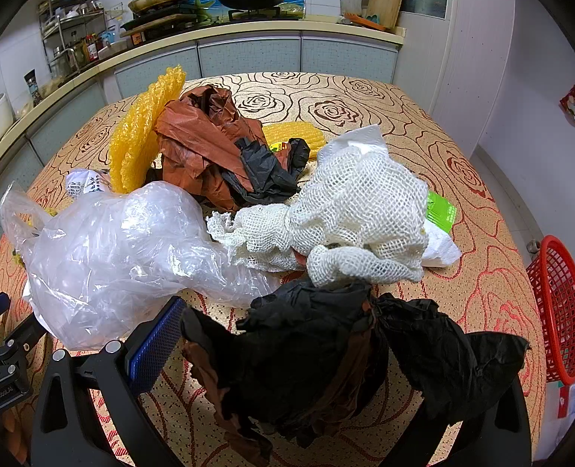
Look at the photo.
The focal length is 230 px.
The spot at pixel (138,80) is at a depth of 60.4 cm.
The spot at pixel (374,417) sits 7.4 cm from the camera.
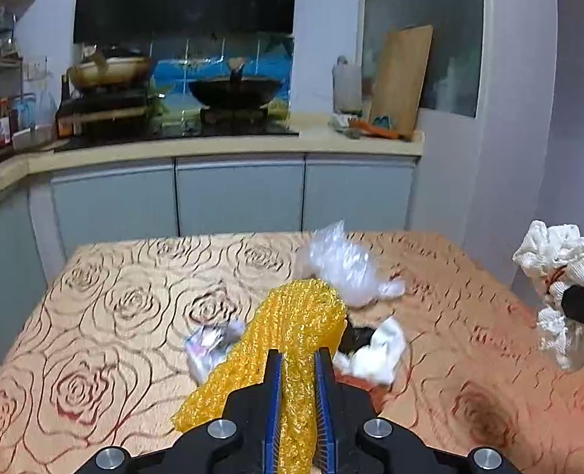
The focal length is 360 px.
The spot at pixel (341,274) is at a depth of 39.3 cm.
The spot at pixel (487,128) sits 80.3 cm from the camera.
